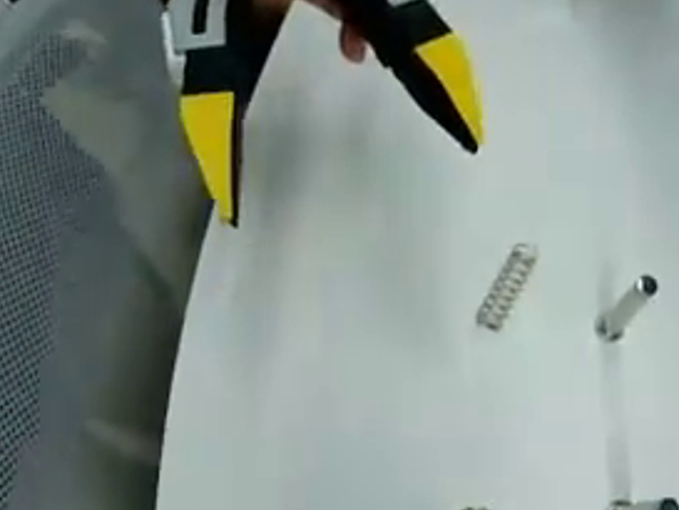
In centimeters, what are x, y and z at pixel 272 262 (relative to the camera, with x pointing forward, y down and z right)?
(31.3, 0.4, -4.0)

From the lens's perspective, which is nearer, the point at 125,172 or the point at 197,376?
the point at 197,376

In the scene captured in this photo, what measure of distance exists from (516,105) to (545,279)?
144 mm

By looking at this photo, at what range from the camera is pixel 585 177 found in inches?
12.56

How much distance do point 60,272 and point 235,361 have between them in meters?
0.115

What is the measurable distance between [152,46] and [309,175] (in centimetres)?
14.2

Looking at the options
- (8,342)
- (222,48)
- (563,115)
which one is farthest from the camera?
(563,115)

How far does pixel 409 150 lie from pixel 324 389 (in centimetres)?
16.7

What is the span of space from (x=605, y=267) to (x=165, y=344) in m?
0.283

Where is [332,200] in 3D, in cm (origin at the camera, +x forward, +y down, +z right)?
(33.1, -3.4, -0.5)

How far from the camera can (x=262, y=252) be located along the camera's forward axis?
1.041ft

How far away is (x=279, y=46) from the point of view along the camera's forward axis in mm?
421

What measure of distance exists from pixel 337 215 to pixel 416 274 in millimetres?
64

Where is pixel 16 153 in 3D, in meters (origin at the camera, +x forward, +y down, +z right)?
(0.246, -0.058, -0.180)

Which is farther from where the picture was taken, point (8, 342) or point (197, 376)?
point (197, 376)

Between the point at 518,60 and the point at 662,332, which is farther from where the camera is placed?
the point at 518,60

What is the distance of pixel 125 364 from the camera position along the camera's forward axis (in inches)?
12.06

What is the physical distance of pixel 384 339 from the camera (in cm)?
28.0

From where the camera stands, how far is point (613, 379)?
25.0cm

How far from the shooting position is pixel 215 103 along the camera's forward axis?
0.182 meters

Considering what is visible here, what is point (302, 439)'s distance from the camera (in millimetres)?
258

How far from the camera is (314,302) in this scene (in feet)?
0.972

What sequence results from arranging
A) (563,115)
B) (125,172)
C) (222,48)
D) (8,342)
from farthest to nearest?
(563,115) > (125,172) > (8,342) > (222,48)
